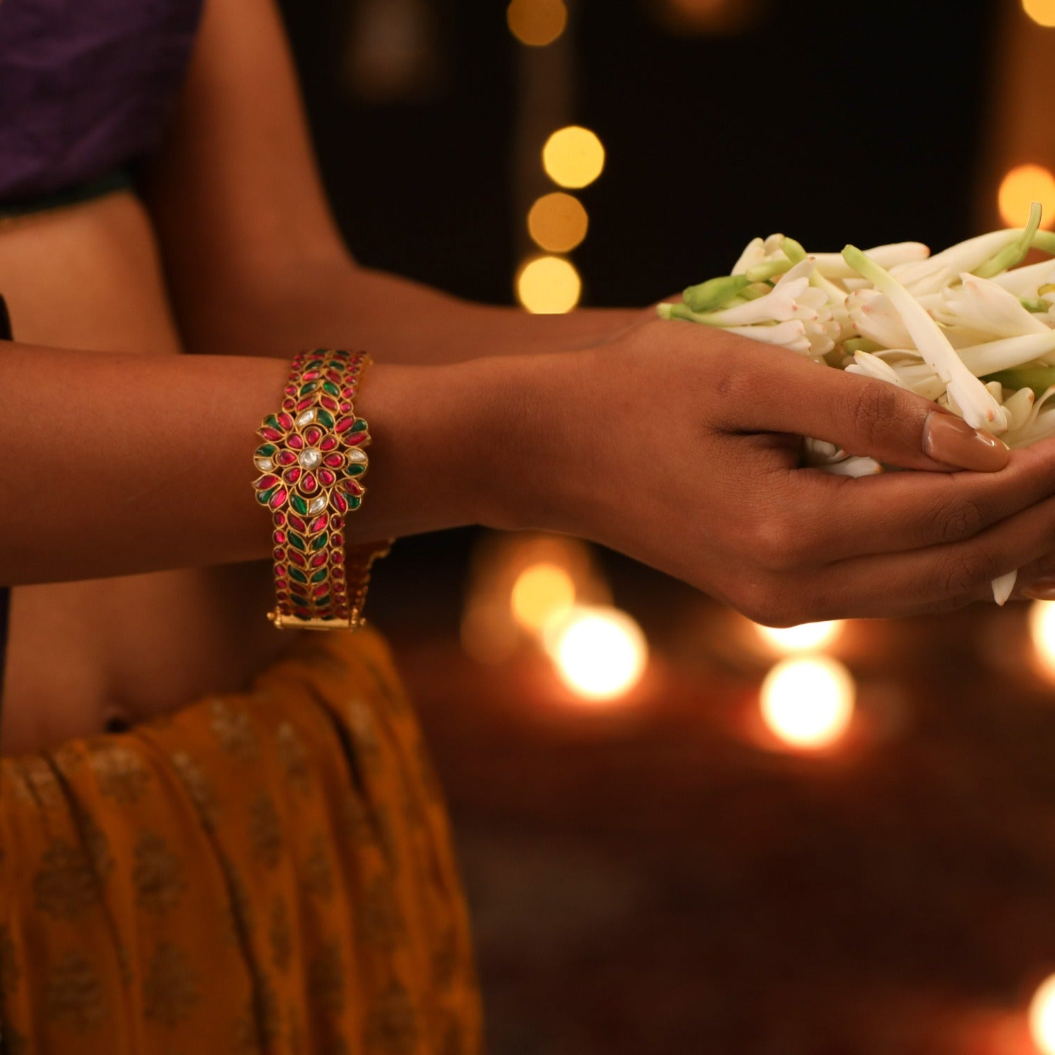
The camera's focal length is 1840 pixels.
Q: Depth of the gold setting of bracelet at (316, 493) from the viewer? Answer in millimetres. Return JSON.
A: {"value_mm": 412}
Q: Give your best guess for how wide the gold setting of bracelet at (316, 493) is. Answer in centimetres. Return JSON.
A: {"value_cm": 2.5}
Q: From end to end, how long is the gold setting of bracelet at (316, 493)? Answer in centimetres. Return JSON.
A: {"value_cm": 6.3}
